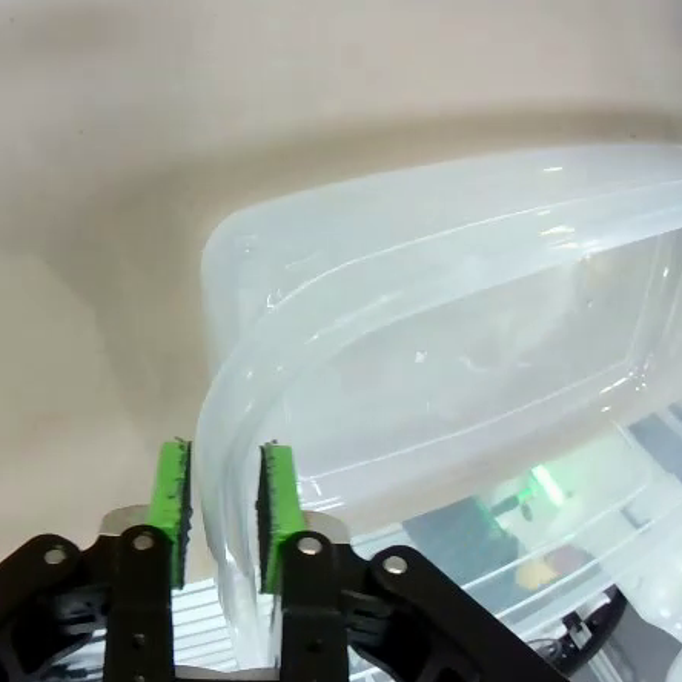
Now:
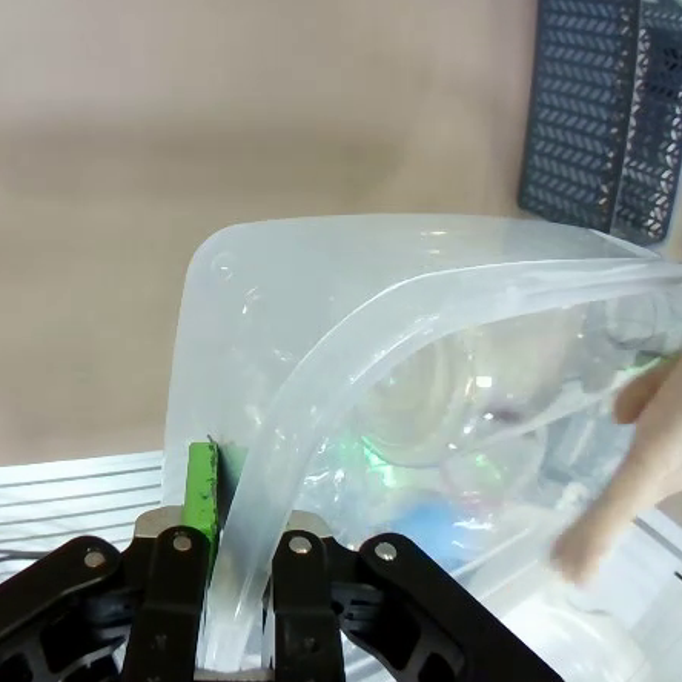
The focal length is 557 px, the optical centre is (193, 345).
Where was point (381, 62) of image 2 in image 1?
out of view
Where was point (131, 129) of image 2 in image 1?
out of view
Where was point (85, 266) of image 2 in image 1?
out of view
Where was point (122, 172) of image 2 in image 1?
out of view
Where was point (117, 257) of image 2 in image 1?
out of view
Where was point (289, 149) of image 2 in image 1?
[125, 25]
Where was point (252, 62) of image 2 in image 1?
out of view
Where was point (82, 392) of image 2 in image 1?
out of view
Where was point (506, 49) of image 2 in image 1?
out of view
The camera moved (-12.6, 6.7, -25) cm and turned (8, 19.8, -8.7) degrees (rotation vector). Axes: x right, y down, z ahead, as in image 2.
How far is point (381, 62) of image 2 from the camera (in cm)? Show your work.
Match in image 1: out of view, so can't triangulate
Depth: about 38.3 cm
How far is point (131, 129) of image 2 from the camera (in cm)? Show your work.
Match in image 1: out of view, so can't triangulate
Depth: about 33.6 cm
